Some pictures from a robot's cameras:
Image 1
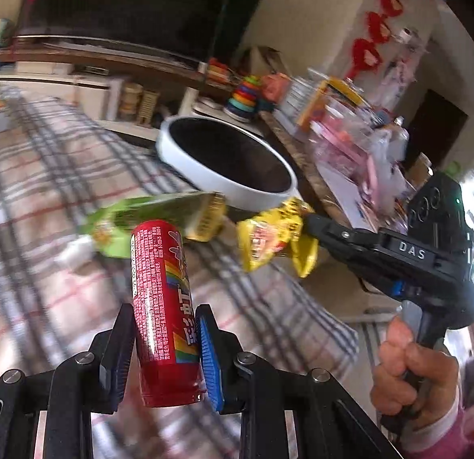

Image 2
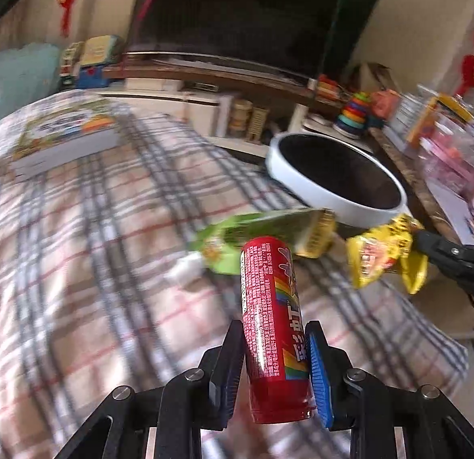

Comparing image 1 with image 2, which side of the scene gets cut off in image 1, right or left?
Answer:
Left
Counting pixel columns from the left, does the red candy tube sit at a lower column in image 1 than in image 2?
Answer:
Yes
